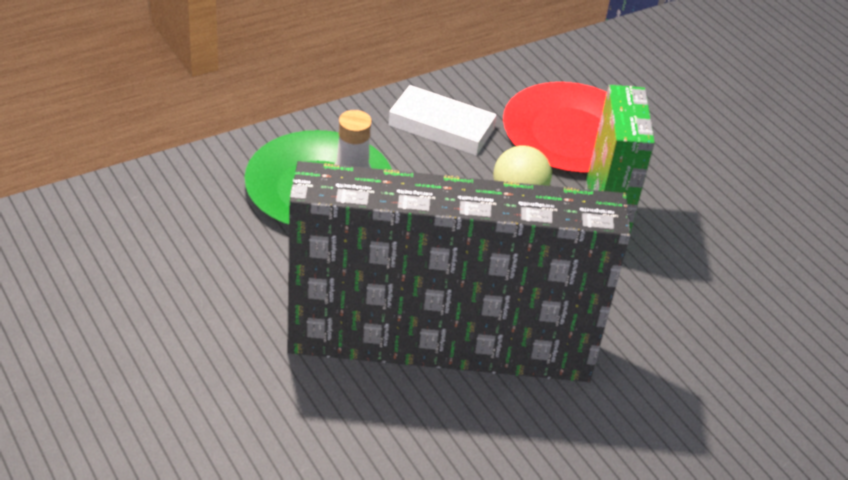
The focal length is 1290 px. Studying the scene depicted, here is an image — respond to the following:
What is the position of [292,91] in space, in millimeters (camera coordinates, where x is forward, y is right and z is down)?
(3098, -317, -358)

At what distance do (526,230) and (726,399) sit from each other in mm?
307

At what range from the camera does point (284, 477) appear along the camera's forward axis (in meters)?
1.190

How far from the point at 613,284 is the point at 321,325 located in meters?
0.288

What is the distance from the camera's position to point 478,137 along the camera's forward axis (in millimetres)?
1534

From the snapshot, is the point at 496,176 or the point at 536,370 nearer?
the point at 536,370

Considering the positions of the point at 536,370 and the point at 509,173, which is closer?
the point at 536,370

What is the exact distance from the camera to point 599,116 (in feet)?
5.291

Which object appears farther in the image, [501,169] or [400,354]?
[501,169]

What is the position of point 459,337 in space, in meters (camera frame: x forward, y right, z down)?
(1.266, 0.035, 0.096)

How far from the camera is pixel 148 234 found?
4.602ft

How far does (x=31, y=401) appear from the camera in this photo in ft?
4.028

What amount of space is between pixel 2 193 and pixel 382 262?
70.37 inches

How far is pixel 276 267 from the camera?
54.45 inches

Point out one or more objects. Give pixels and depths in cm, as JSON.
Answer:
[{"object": "plate", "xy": [557, 122], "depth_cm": 159.8}, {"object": "ball", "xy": [523, 167], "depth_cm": 144.3}]

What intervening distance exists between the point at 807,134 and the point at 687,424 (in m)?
0.526

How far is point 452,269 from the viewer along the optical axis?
1.201 m

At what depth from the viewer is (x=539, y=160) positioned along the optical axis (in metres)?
1.451
